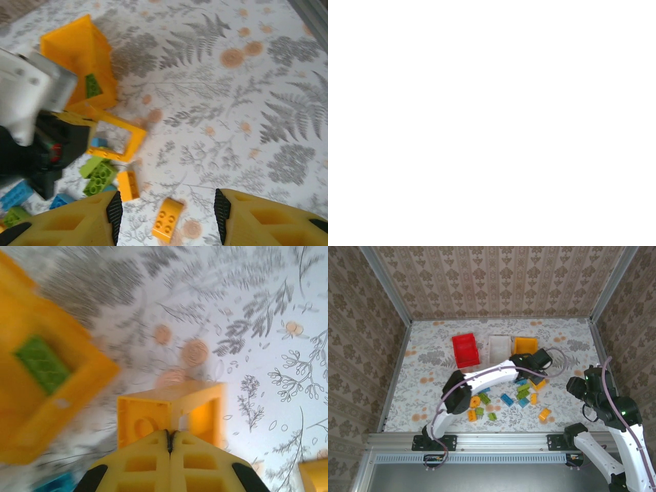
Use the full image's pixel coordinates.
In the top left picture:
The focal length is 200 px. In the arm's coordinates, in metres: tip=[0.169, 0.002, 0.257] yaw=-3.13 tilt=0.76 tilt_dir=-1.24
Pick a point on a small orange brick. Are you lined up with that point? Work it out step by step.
Small orange brick: pixel (168, 221)
Where the gripper would land if lowered straight down: (210, 184)
Offset right in the picture ~ -0.067 m
Offset up in the picture ~ -0.054 m
Picture right, in the arm's axes = (cos(yaw), sin(yaw)) = (cos(-3.13), sin(-3.13)) = (-1.000, -0.012)
Picture up, in the arm's axes = (-sin(yaw), cos(yaw)) = (0.012, -1.000)
Move = offset right * picture right + offset up * picture up = -0.067 * (-1.000, -0.012) + (-0.054) * (0.012, -1.000) = (0.066, 0.055) m
New position = tip + move = (0.169, 0.002) + (0.066, 0.055) = (0.235, 0.057) m
Length of the move = sqrt(0.066**2 + 0.055**2) = 0.086 m
Lined up (within 0.02 m)? 0.086 >= 0.02, so no
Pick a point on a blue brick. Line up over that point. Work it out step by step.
Blue brick: pixel (18, 194)
Where the gripper would land if lowered straight down: (210, 184)
Offset right in the picture ~ -0.381 m
Offset up in the picture ~ -0.016 m
Picture right, in the arm's axes = (cos(yaw), sin(yaw)) = (cos(-3.13), sin(-3.13)) = (-1.000, -0.012)
Picture up, in the arm's axes = (-sin(yaw), cos(yaw)) = (0.012, -1.000)
Move = offset right * picture right + offset up * picture up = -0.381 * (-1.000, -0.012) + (-0.016) * (0.012, -1.000) = (0.381, 0.021) m
New position = tip + move = (0.169, 0.002) + (0.381, 0.021) = (0.550, 0.023) m
Length of the move = sqrt(0.381**2 + 0.021**2) = 0.382 m
Lined up before the move (within 0.02 m)? 0.382 >= 0.02, so no
